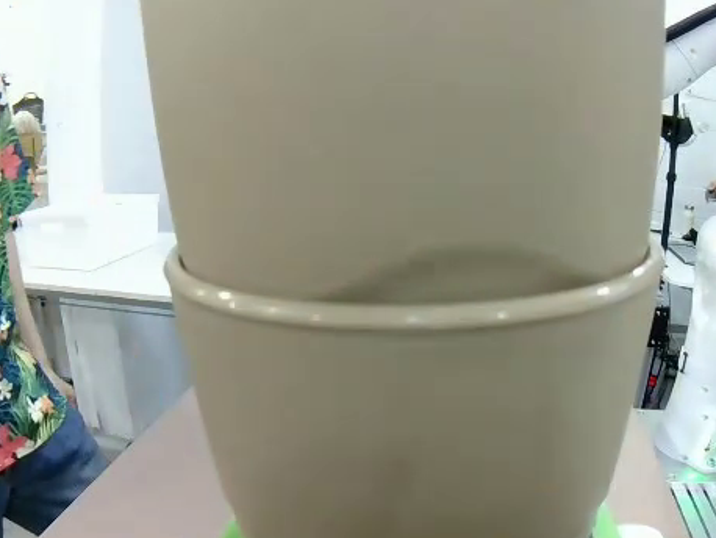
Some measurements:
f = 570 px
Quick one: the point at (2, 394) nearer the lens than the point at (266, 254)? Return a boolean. False
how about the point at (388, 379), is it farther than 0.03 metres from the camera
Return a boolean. True
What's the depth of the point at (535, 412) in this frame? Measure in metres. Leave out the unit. 0.066
